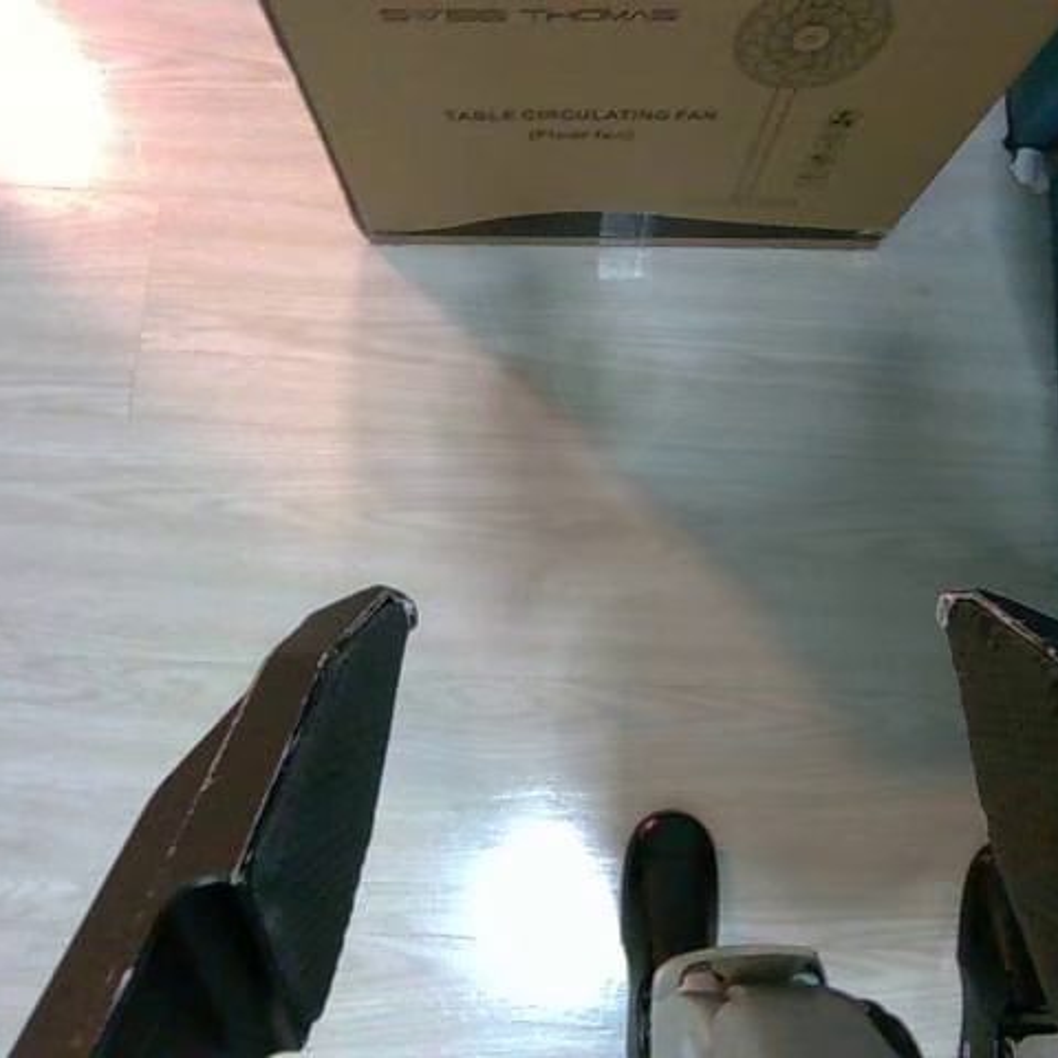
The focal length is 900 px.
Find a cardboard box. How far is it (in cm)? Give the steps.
Pixel: (662, 109)
Opposite edges: (314, 121), (979, 121)
Apparent size = 979 - 314 = 665 px
True size ≈ 39.7 cm
Distance from the camera = focal length · true size / apparent size = 900 · 39.7 / 665 = 53.7 cm
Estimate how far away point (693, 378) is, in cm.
71.4
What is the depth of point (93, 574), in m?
0.65
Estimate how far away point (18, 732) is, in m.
0.62
